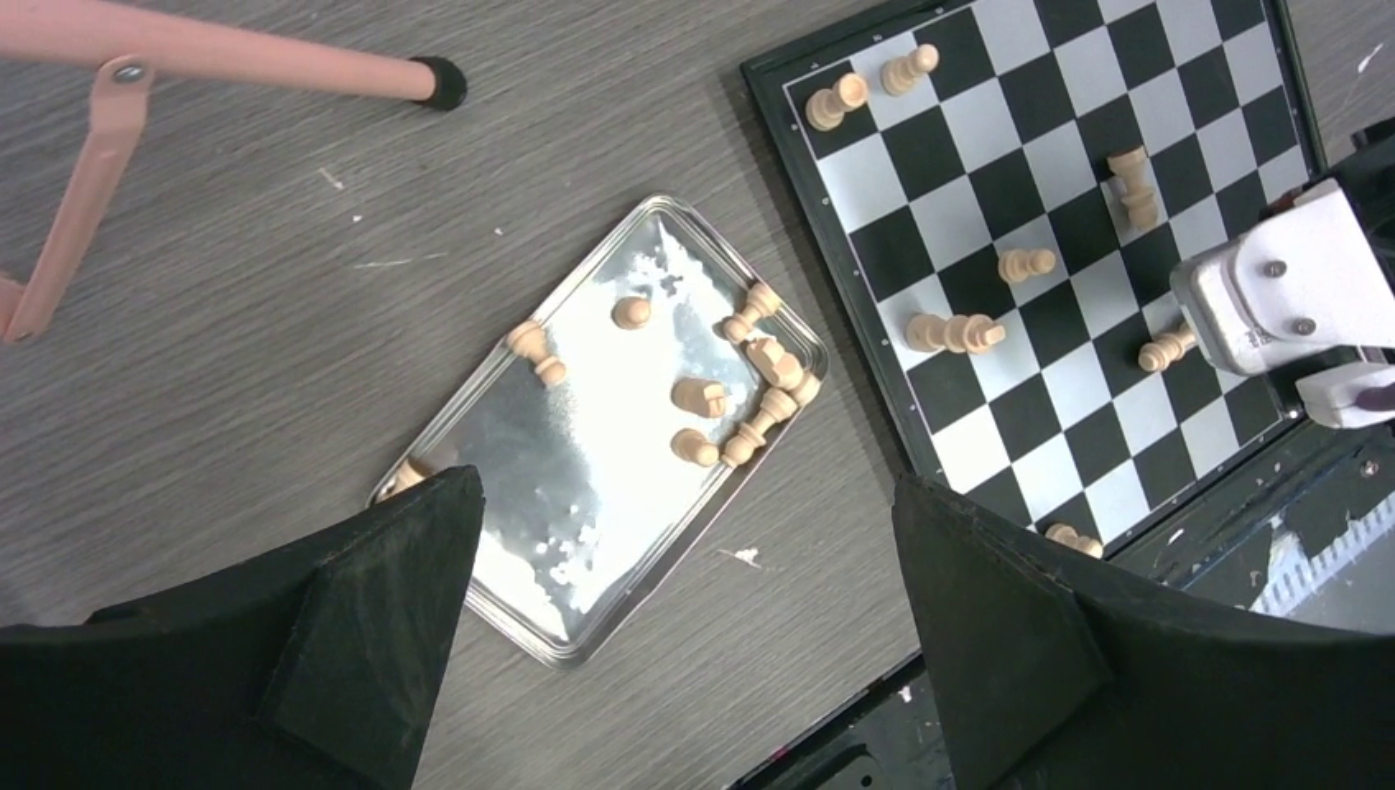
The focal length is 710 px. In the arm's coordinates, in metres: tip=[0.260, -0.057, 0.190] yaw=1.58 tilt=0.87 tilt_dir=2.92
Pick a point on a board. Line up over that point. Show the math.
Board: pixel (956, 173)
Going straight down, the gripper lands at: (587, 423)
Error right in the image ~ 0.175 m
Error up in the image ~ 0.118 m
Image right, in the arm's axes = (cos(yaw), sin(yaw)) = (cos(1.58), sin(1.58)) = (-0.009, 1.000)
Image up, in the arm's axes = (-sin(yaw), cos(yaw)) = (-1.000, -0.009)
Move = error right * image right + error up * image up = 0.175 * (-0.009, 1.000) + 0.118 * (-1.000, -0.009) = (-0.120, 0.174) m
Target = tip + move = (0.260, -0.057) + (-0.120, 0.174) = (0.140, 0.117) m
Distance to move = sqrt((-0.120)**2 + 0.174**2) = 0.211 m
Lined up to begin with (within 0.02 m)? 0.211 >= 0.02, so no
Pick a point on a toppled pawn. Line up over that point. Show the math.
Toppled pawn: pixel (525, 341)
Going straight down, the gripper lands at: (587, 423)
Error right in the image ~ -0.027 m
Error up in the image ~ 0.035 m
Image right, in the arm's axes = (cos(yaw), sin(yaw)) = (cos(1.58), sin(1.58)) = (-0.009, 1.000)
Image up, in the arm's axes = (-sin(yaw), cos(yaw)) = (-1.000, -0.009)
Move = error right * image right + error up * image up = -0.027 * (-0.009, 1.000) + 0.035 * (-1.000, -0.009) = (-0.035, -0.027) m
Target = tip + move = (0.260, -0.057) + (-0.035, -0.027) = (0.225, -0.084) m
Distance to move = sqrt((-0.035)**2 + (-0.027)**2) = 0.044 m
Lined up to begin with (within 0.02 m)? 0.044 >= 0.02, so no
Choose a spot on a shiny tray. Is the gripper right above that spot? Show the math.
Shiny tray: pixel (597, 506)
Going straight down, the gripper lands at: (587, 423)
Error right in the image ~ 0.005 m
Error up in the image ~ -0.038 m
Image right, in the arm's axes = (cos(yaw), sin(yaw)) = (cos(1.58), sin(1.58)) = (-0.009, 1.000)
Image up, in the arm's axes = (-sin(yaw), cos(yaw)) = (-1.000, -0.009)
Move = error right * image right + error up * image up = 0.005 * (-0.009, 1.000) + (-0.038) * (-1.000, -0.009) = (0.038, 0.005) m
Target = tip + move = (0.260, -0.057) + (0.038, 0.005) = (0.298, -0.052) m
Distance to move = sqrt(0.038**2 + 0.005**2) = 0.038 m
Lined up (within 0.02 m)? 0.038 >= 0.02, so no
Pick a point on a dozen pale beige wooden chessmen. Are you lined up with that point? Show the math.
Dozen pale beige wooden chessmen: pixel (834, 99)
Going straight down, the gripper lands at: (587, 423)
Error right in the image ~ 0.098 m
Error up in the image ~ 0.136 m
Image right, in the arm's axes = (cos(yaw), sin(yaw)) = (cos(1.58), sin(1.58)) = (-0.009, 1.000)
Image up, in the arm's axes = (-sin(yaw), cos(yaw)) = (-1.000, -0.009)
Move = error right * image right + error up * image up = 0.098 * (-0.009, 1.000) + 0.136 * (-1.000, -0.009) = (-0.137, 0.097) m
Target = tip + move = (0.260, -0.057) + (-0.137, 0.097) = (0.123, 0.040) m
Distance to move = sqrt((-0.137)**2 + 0.097**2) = 0.168 m
Lined up (within 0.02 m)? 0.168 >= 0.02, so no
